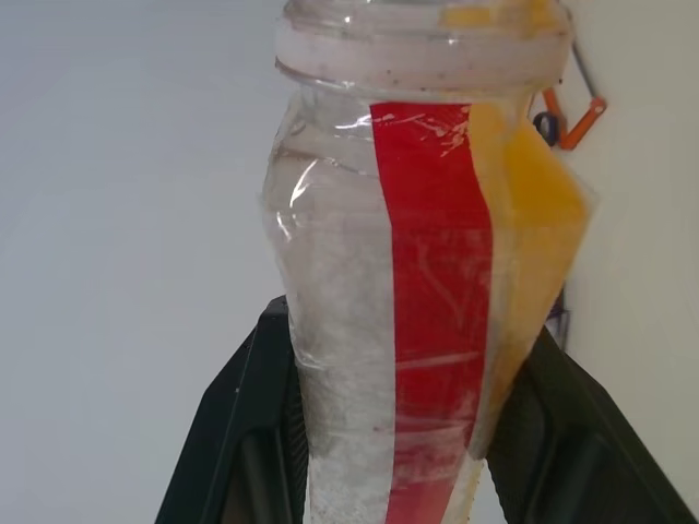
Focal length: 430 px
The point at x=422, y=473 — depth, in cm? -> Its depth is about 7.7 cm.
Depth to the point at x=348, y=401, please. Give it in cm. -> I'd estimate 6.9 cm.
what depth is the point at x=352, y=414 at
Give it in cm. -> Its depth is about 7.0 cm.
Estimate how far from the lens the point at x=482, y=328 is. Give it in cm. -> Estimated at 6.1 cm.
